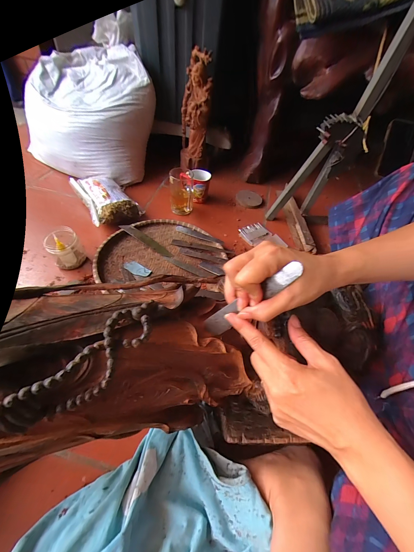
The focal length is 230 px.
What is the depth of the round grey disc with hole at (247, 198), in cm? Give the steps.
Endpoints: (235, 195), (262, 203)
Actual size ≈ 10.7 cm
Apparent size = √((262 − 235)² + (203 − 195)²) = 28 px
Depth = focal length × actual size / apparent size = 230 × 10.7 / 28 = 87.9 cm
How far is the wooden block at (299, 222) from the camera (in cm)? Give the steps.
Endpoints: (290, 198), (313, 254)
Actual size ≈ 19.7 cm
Apparent size = √((313 − 290)² + (254 − 198)²) = 61 px
Depth = focal length × actual size / apparent size = 230 × 19.7 / 61 = 74.3 cm
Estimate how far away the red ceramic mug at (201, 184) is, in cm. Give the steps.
Endpoints: (200, 169), (203, 203)
Actual size ≈ 12.1 cm
Apparent size = √((203 − 200)² + (203 − 169)²) = 34 px
Depth = focal length × actual size / apparent size = 230 × 12.1 / 34 = 81.9 cm
